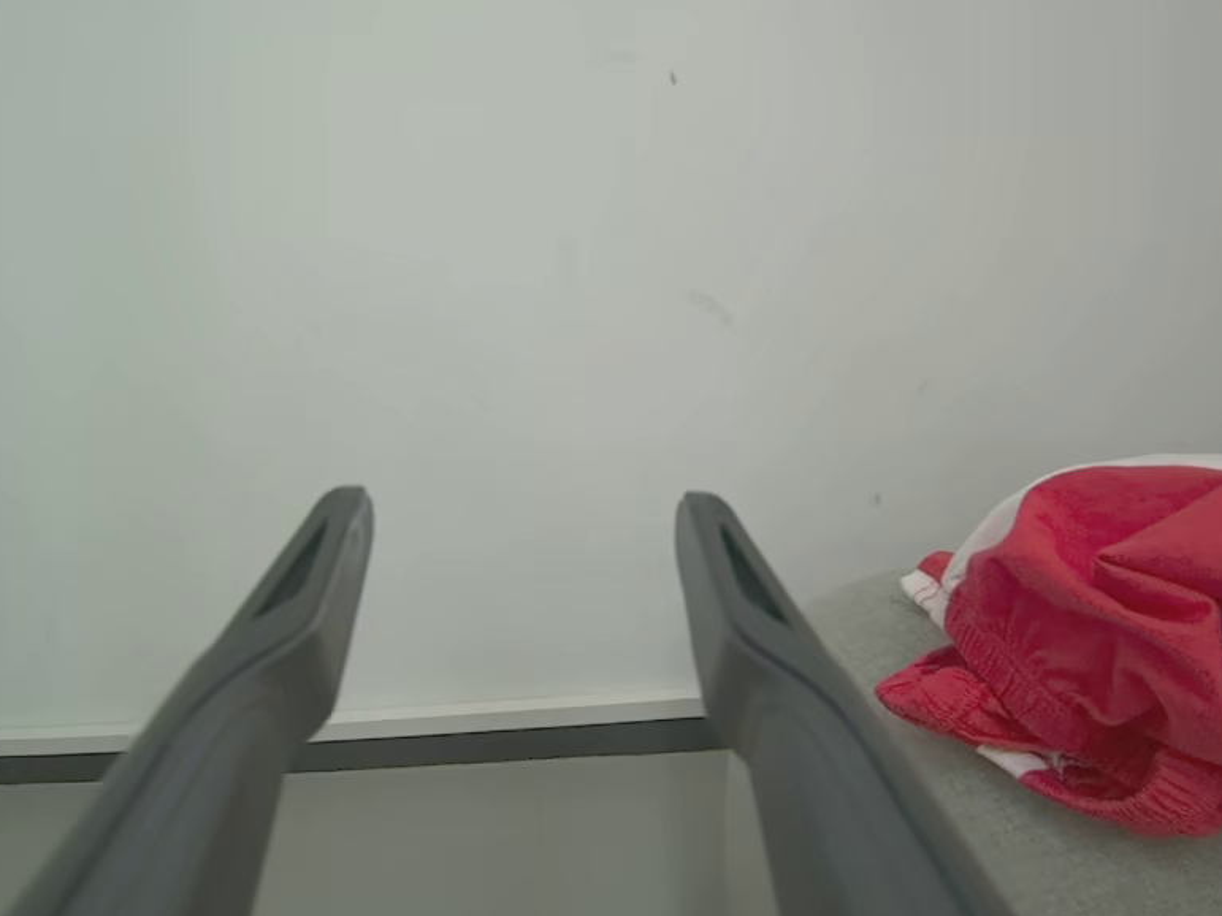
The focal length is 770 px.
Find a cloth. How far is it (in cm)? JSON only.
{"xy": [1206, 658], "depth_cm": 20.5}
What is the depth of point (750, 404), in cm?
61.5
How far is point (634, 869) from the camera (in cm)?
65.0
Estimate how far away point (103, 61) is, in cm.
53.9
